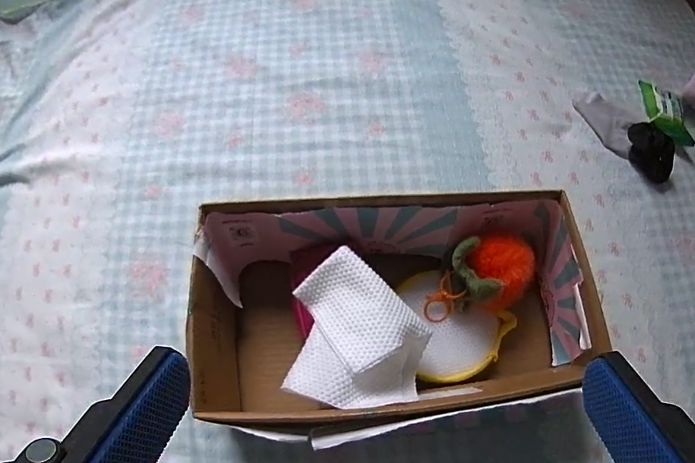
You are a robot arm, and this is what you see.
| width (the white dimpled cloth located at x=364, y=346) | 3.6 inches. |
| 3D distance between the cardboard box located at x=242, y=336 and the white dimpled cloth located at x=364, y=346 | 5.6 inches. |
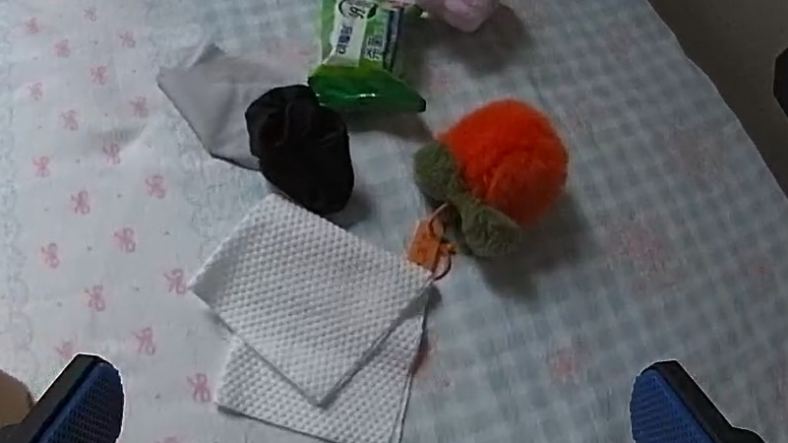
| 3D distance between the green packet located at x=354, y=75 and the black scrunchie located at x=299, y=141 | 2.4 inches. |
